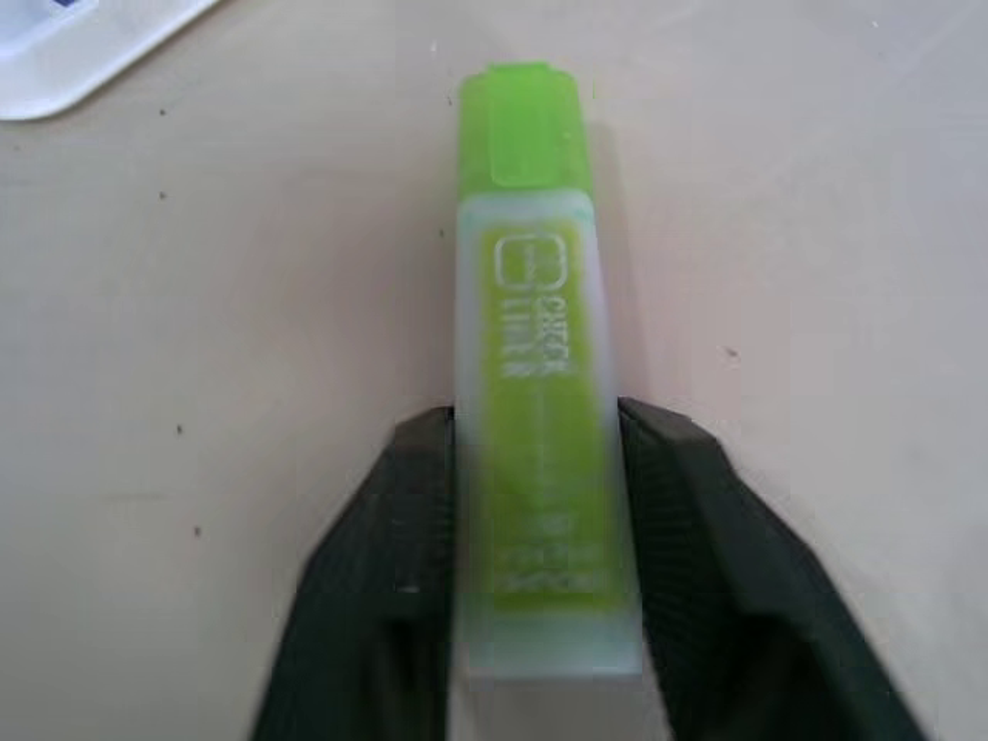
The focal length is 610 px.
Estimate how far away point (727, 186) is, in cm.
12.6
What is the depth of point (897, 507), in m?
0.098
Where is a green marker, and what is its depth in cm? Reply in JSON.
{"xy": [547, 602], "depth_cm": 7.8}
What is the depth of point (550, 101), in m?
0.108
